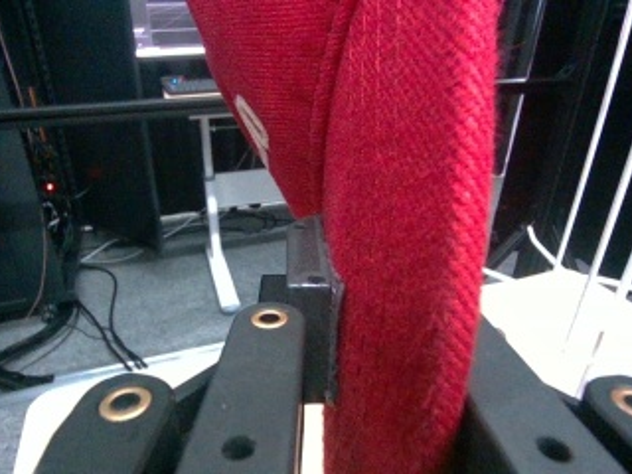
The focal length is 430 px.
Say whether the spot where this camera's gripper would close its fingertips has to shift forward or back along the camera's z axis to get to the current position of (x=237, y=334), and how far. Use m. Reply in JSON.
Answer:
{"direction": "back", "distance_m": 0.043}

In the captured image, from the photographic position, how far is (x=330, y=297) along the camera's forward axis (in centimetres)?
8.2

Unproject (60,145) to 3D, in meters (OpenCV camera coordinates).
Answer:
(-1.023, -0.367, 1.659)

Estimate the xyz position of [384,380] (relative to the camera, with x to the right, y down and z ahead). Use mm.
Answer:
(11, 24, 72)

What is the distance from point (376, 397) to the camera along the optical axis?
74 millimetres

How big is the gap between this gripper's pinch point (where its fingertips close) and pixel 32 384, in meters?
1.438

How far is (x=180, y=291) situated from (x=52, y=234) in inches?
19.29

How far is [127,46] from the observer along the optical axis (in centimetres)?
128.3

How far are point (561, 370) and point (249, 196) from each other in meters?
1.387

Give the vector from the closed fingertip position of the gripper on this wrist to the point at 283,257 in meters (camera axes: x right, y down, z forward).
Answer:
(-0.149, 0.083, 1.751)

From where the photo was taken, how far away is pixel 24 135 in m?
1.260

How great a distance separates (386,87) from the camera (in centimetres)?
6.3

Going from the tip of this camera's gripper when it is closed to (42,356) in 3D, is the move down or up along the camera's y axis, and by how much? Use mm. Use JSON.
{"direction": "down", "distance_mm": 371}

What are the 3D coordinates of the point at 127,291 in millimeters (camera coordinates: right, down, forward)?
(-728, 210, 1617)

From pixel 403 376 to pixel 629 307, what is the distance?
0.728 m

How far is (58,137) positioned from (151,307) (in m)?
0.781

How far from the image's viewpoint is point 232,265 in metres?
1.793

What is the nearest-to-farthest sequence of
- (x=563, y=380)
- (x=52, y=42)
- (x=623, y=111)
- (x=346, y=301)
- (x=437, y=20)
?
(x=437, y=20) → (x=346, y=301) → (x=563, y=380) → (x=623, y=111) → (x=52, y=42)

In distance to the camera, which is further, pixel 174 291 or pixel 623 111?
pixel 174 291

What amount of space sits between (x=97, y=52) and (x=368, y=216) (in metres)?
1.569

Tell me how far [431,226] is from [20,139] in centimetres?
144.3

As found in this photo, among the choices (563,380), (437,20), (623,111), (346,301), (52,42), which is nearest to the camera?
(437,20)

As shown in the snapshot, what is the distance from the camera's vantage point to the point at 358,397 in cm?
7.9

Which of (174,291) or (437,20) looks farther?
(174,291)

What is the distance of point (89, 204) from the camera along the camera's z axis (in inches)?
72.17

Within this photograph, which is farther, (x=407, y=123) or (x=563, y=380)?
(x=563, y=380)

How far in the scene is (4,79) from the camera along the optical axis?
3.570ft
